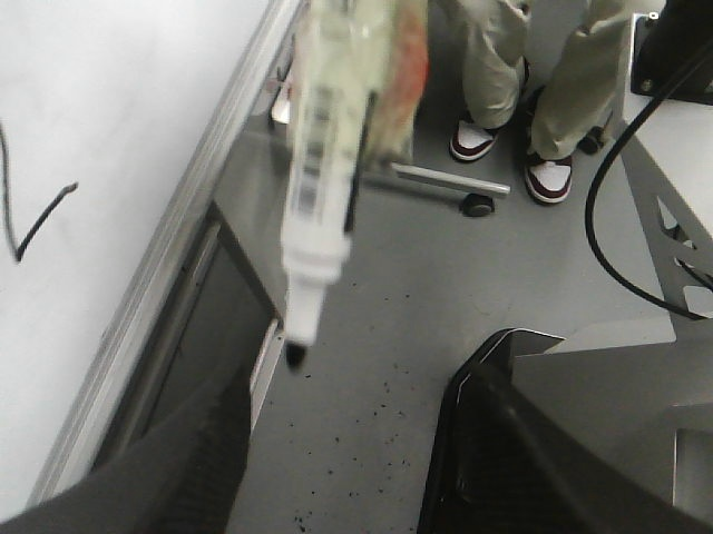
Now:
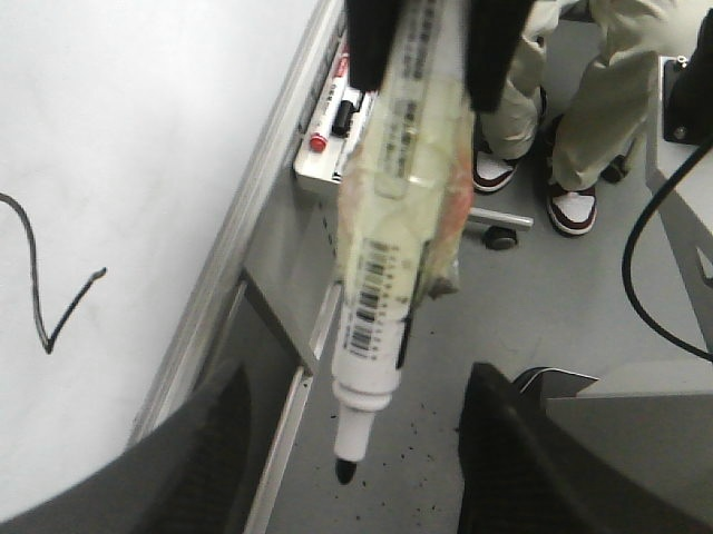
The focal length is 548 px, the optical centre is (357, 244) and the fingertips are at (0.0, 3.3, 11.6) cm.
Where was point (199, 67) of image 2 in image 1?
out of view
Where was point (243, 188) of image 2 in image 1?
[217, 118]
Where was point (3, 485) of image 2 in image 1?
out of view
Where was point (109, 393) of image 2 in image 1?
[76, 306]
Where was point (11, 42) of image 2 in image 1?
out of view
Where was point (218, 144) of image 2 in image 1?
[193, 71]
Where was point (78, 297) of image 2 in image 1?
[49, 210]
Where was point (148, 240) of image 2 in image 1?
[120, 160]
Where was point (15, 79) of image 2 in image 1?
out of view
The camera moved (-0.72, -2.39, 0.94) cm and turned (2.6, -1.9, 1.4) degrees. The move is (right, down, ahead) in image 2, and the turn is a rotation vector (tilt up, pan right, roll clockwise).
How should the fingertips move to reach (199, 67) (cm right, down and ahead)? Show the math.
Same point in image 1: out of view, so can't triangulate
Estimated depth ~ 29.3 cm
Right of the camera ~ -8.3 cm
Down from the camera ~ -9.4 cm
Offset = (right, down, depth) - fingertips = (-8.3, -9.4, 29.3) - (0.0, 3.3, 11.6) = (-8.3, -12.7, 17.7) cm
Is that point where the fingertips would close? no
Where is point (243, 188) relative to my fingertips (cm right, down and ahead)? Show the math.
Same point in image 1: (217, 118)
Lens distortion: small
With the camera's turn undone = (217, 118) rotated by (-2.6, 1.9, -1.4) degrees = (235, 148)
Shift in y = 148 - 188 = -40 px
Pixels from centre = 148 - 244 = -96 px
Depth = (focal length * move down - pixels from centre * move ahead) / shift = (548 * (-2.39) - (-96) * 0.94) / (-40) = (-1309.72 - (-90.24)) / (-40) = -1219.48 / (-40) = 30.5 cm
Right of the camera = (x - centre x) * depth / focal length = (243 - 357) * 30.5 / 548 = -6.3 cm
Down from the camera = (y - centre y) * depth / focal length = (188 - 244) * 30.5 / 548 = -3.1 cm
Offset = (right, down, depth) - fingertips = (-6.3, -3.1, 30.5) - (0.0, 3.3, 11.6) = (-6.3, -6.4, 18.9) cm
Is that point where the fingertips would close? no
